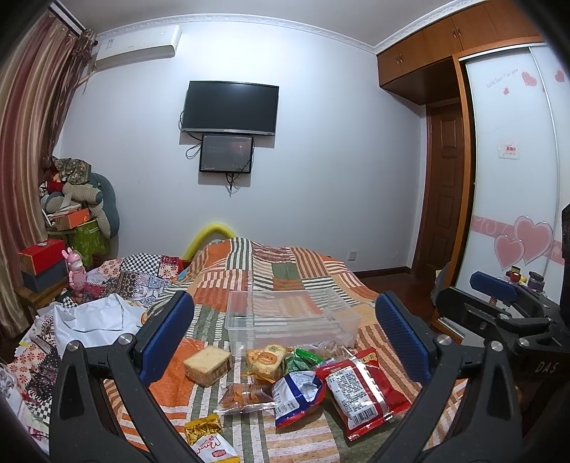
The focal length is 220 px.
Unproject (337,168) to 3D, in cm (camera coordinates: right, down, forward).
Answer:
(45.7, -53.9, 184.5)

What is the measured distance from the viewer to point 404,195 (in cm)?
211.2

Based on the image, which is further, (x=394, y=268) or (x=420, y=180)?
(x=394, y=268)

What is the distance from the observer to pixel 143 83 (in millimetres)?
1229

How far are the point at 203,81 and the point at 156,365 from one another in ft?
6.000

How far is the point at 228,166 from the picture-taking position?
5.029ft

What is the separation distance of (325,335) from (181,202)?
1.542 metres

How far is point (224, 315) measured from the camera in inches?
19.38

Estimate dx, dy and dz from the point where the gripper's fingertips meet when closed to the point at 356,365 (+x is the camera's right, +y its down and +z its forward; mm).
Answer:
(95, 147, 112)

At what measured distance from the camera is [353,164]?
1.874 m

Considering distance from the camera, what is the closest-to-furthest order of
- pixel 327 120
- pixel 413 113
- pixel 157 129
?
pixel 157 129
pixel 327 120
pixel 413 113

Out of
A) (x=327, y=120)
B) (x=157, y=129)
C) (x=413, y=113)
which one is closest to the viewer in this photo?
(x=157, y=129)

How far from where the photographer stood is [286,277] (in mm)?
844

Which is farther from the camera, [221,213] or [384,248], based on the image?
[384,248]

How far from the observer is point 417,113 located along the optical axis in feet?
6.395

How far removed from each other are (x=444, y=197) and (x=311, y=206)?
4.611 feet

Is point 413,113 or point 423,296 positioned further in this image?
point 413,113

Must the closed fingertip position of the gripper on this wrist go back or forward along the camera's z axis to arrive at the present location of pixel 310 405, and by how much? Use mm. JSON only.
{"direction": "forward", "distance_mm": 79}

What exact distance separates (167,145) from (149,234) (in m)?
0.728

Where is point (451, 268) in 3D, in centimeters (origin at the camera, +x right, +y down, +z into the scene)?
(109.7, 25.5, 113.4)

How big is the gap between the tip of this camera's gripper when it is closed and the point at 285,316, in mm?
407

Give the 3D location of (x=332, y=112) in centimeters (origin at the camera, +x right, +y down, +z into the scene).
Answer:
(41.1, -103.8, 171.2)

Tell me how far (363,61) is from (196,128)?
177.0 centimetres

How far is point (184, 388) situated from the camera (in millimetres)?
258

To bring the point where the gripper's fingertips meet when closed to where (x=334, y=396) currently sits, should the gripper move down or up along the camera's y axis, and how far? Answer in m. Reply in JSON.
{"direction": "down", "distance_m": 0.178}

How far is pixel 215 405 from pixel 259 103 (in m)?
1.756

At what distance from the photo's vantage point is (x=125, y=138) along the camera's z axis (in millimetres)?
1312
